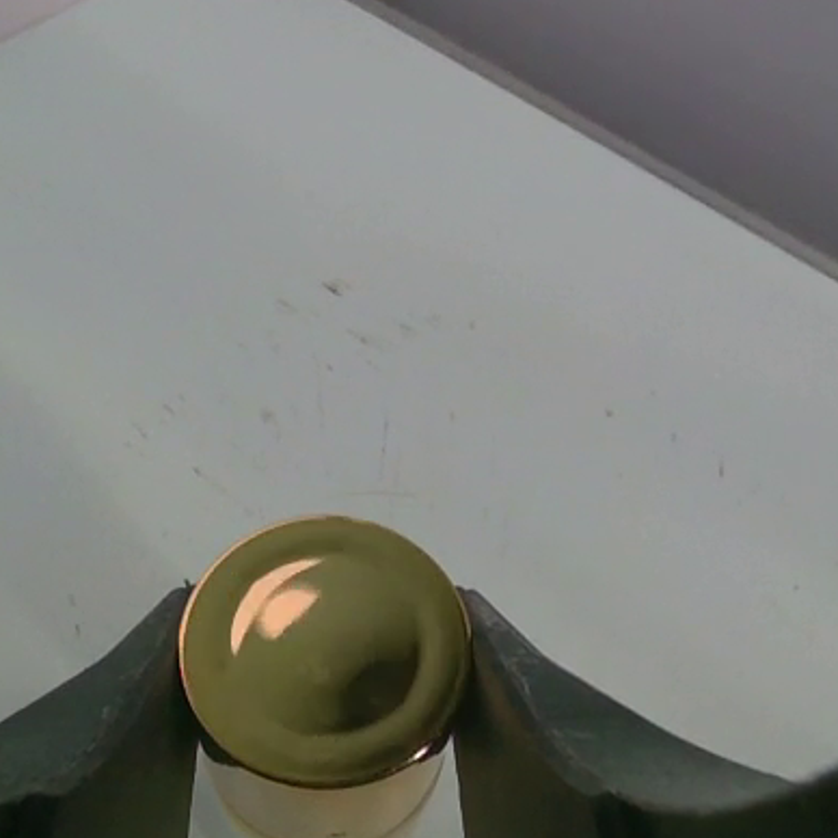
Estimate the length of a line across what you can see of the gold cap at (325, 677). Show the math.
Actual size ≈ 3.5 cm
Edges: (325, 517), (325, 787)
Size in pixels = 787 − 517 = 270 px
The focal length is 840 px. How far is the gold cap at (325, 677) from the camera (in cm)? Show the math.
Depth = focal length × actual size ÷ size in pixels = 840 × 3.5 ÷ 270 = 10.9 cm
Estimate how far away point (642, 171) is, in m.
0.41
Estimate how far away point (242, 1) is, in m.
0.46
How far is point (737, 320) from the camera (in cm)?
36.7
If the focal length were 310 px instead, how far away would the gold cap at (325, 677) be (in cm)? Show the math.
Depth = focal length × actual size ÷ size in pixels = 310 × 3.5 ÷ 270 = 4.0 cm
